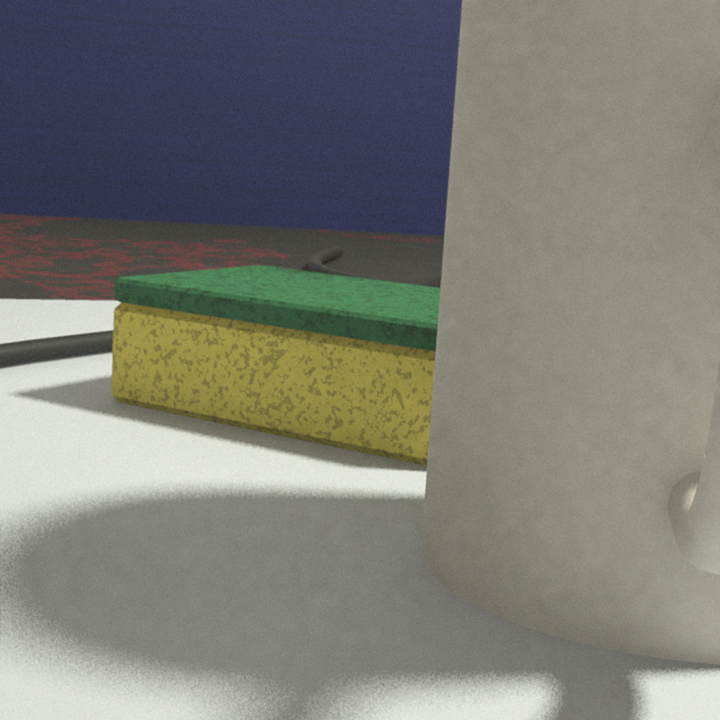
depth to the sponge @ (282, 354) = 12 inches
more distant of pixel (460, 379) / pixel (36, 175) = Pixel (36, 175)
pixel (713, 113) z-depth = 7 inches
